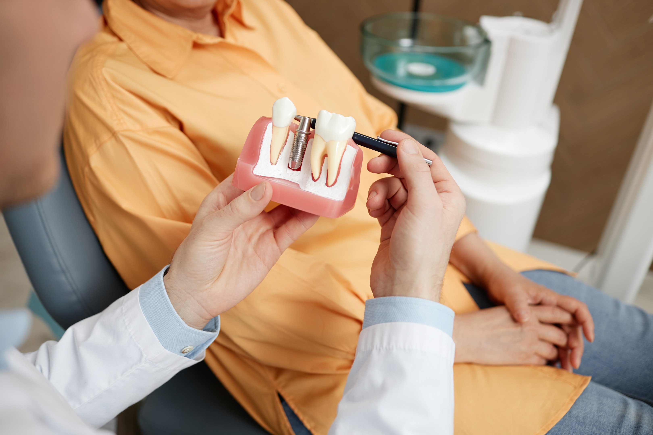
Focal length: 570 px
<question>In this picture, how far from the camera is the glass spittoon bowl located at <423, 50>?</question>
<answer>About 111 centimetres.</answer>
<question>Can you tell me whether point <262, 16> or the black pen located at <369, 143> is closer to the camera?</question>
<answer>Pretty sure it's the black pen located at <369, 143>.</answer>
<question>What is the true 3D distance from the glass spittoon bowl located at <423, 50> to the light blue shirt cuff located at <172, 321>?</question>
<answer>Just about 76 centimetres.</answer>
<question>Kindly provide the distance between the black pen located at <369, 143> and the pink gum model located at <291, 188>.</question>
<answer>My estimate is 9 centimetres.</answer>
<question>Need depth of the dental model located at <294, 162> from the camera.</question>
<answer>Maybe 56 centimetres.</answer>
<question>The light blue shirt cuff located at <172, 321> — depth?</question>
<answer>Around 58 centimetres.</answer>
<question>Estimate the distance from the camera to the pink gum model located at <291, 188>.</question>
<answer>Somewhere near 56 centimetres.</answer>
